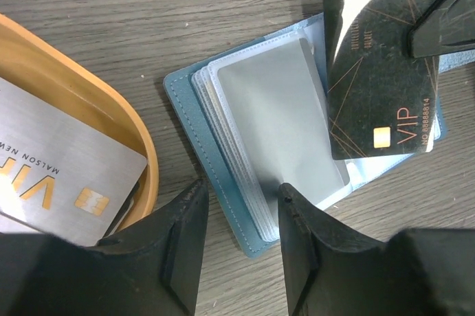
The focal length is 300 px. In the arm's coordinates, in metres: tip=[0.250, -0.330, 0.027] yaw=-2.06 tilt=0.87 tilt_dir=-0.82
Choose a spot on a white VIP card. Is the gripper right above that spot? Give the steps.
White VIP card: pixel (45, 171)
Spot straight below the gripper: (240, 187)
Offset right in the image ≈ -0.083 m
Offset up in the image ≈ 0.014 m
Image right, in the arm's axes = (cos(yaw), sin(yaw)) = (cos(-2.06), sin(-2.06)) = (-0.470, -0.883)
Image up, in the arm's axes = (-sin(yaw), cos(yaw)) = (0.883, -0.470)
Move = offset right × image right + offset up × image up = -0.083 × (-0.470, -0.883) + 0.014 × (0.883, -0.470) = (0.051, 0.067) m
Target = tip + move = (0.250, -0.330) + (0.051, 0.067) = (0.301, -0.263) m
Length of the move = √(0.051² + 0.067²) = 0.084 m
Lined up (within 0.02 m)? 0.084 ≥ 0.02, so no
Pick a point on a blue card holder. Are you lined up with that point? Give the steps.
Blue card holder: pixel (181, 92)
Spot straight below the gripper: (240, 187)
Offset right in the image ≈ -0.029 m
Offset up in the image ≈ 0.047 m
Image right, in the arm's axes = (cos(yaw), sin(yaw)) = (cos(-2.06), sin(-2.06)) = (-0.470, -0.883)
Image up, in the arm's axes = (-sin(yaw), cos(yaw)) = (0.883, -0.470)
Move = offset right × image right + offset up × image up = -0.029 × (-0.470, -0.883) + 0.047 × (0.883, -0.470) = (0.055, 0.004) m
Target = tip + move = (0.250, -0.330) + (0.055, 0.004) = (0.305, -0.326) m
Length of the move = √(0.055² + 0.004²) = 0.055 m
Lined up (within 0.02 m)? 0.055 ≥ 0.02, so no
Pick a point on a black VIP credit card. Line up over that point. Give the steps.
Black VIP credit card: pixel (381, 82)
Spot straight below the gripper: (240, 187)
Offset right in the image ≈ 0.068 m
Offset up in the image ≈ 0.054 m
Image right, in the arm's axes = (cos(yaw), sin(yaw)) = (cos(-2.06), sin(-2.06)) = (-0.470, -0.883)
Image up, in the arm's axes = (-sin(yaw), cos(yaw)) = (0.883, -0.470)
Move = offset right × image right + offset up × image up = 0.068 × (-0.470, -0.883) + 0.054 × (0.883, -0.470) = (0.016, -0.085) m
Target = tip + move = (0.250, -0.330) + (0.016, -0.085) = (0.266, -0.415) m
Length of the move = √(0.016² + (-0.085)²) = 0.086 m
Lined up already (within 0.02 m)? 0.086 ≥ 0.02, so no
